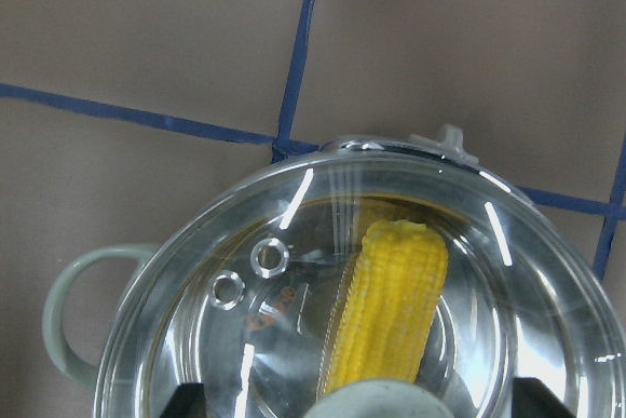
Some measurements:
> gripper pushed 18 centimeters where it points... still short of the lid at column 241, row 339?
No.
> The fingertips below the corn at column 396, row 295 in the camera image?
Yes.
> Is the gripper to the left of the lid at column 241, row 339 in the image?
No.
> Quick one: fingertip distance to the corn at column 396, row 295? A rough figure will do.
The fingertips are 4 inches from the corn at column 396, row 295.
